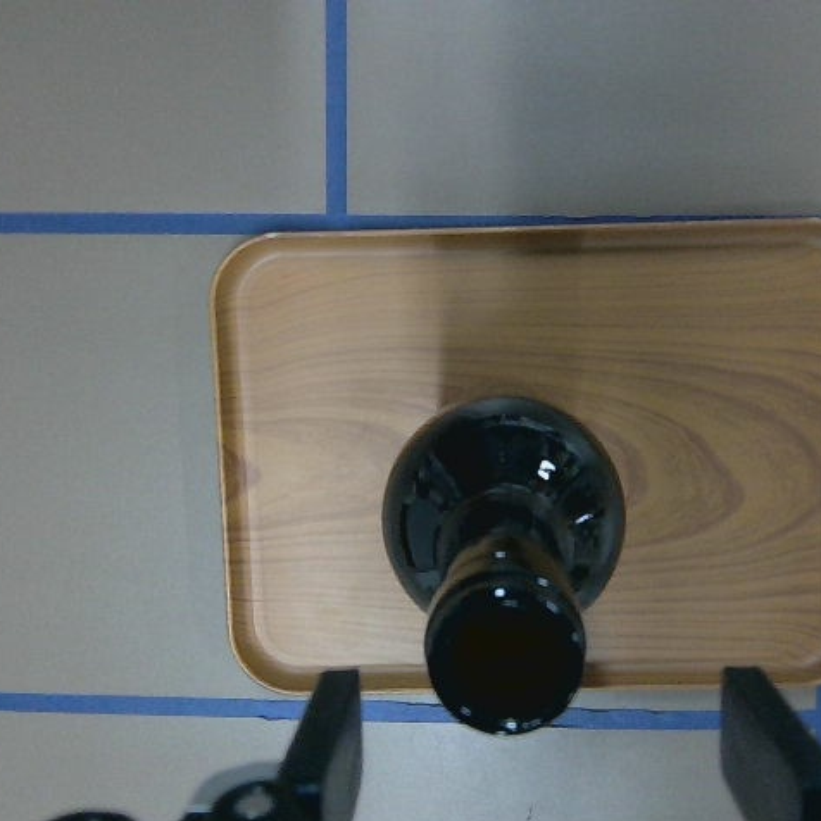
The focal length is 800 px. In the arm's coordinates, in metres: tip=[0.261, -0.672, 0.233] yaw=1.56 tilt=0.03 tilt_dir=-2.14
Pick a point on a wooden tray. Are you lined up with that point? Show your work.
Wooden tray: at (695, 378)
Going straight down, the gripper lands at: (515, 492)
Gap right in the image ~ 0.087 m
Gap up in the image ~ 0.055 m
Image right, in the arm's axes = (cos(yaw), sin(yaw)) = (cos(1.56), sin(1.56)) = (0.011, 1.000)
Image up, in the arm's axes = (-sin(yaw), cos(yaw)) = (-1.000, 0.011)
Move = gap right * image right + gap up * image up = 0.087 * (0.011, 1.000) + 0.055 * (-1.000, 0.011) = (-0.054, 0.088) m
Target = tip + move = (0.261, -0.672) + (-0.054, 0.088) = (0.207, -0.584) m
Distance to move = sqrt((-0.054)**2 + 0.088**2) = 0.103 m
Lined up (within 0.02 m)? 0.103 >= 0.02, so no
